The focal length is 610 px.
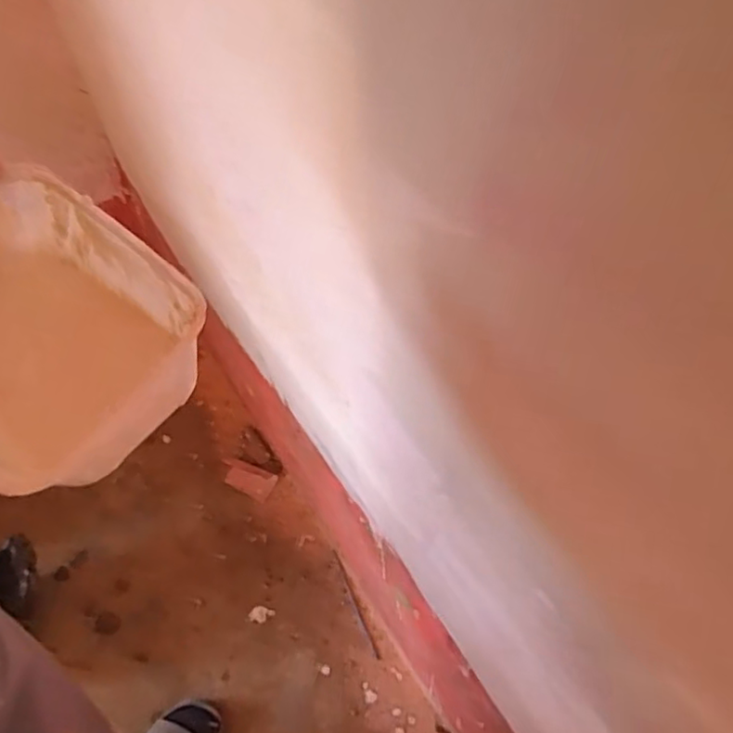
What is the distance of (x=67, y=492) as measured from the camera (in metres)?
1.41

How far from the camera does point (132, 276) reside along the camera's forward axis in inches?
12.57

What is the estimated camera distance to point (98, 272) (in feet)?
1.12

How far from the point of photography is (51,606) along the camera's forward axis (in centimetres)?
124.1

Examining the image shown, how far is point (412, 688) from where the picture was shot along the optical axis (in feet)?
3.63

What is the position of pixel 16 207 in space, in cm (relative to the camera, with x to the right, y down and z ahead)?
(-19.9, -9.0, 34.5)

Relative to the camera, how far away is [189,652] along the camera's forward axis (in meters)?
1.17

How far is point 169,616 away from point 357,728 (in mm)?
425

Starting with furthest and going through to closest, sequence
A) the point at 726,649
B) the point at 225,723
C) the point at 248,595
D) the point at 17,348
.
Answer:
the point at 248,595 → the point at 225,723 → the point at 17,348 → the point at 726,649

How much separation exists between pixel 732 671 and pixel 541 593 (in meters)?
0.15

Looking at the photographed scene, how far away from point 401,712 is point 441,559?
2.073 ft

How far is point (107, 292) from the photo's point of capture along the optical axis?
343 mm

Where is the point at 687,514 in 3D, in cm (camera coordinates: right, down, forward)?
(15.5, 7.1, 29.4)

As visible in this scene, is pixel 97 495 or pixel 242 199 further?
pixel 97 495

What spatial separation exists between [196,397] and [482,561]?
1130 millimetres

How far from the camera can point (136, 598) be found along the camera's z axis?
1.24 metres

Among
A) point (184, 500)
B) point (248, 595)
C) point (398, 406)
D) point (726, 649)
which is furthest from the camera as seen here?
point (184, 500)

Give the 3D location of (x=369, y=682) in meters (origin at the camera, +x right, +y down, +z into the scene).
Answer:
(0.006, 0.578, 1.115)

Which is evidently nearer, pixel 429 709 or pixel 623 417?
pixel 623 417

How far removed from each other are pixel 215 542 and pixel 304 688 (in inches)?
14.07

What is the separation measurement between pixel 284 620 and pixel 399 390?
0.88 m

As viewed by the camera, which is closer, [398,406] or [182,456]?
[398,406]

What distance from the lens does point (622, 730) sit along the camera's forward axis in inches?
16.51
